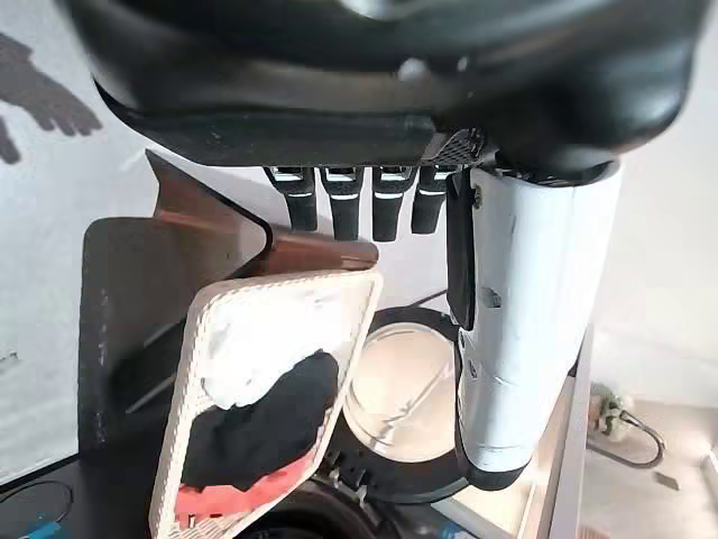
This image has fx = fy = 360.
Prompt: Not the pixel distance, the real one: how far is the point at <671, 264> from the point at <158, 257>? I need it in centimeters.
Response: 167.4 cm

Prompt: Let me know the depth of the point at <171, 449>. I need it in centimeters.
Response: 41.0 cm

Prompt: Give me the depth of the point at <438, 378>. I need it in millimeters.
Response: 694 mm

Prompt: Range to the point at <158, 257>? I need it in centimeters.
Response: 66.4 cm

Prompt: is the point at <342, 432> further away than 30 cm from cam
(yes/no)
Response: yes

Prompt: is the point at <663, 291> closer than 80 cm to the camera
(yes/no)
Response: no

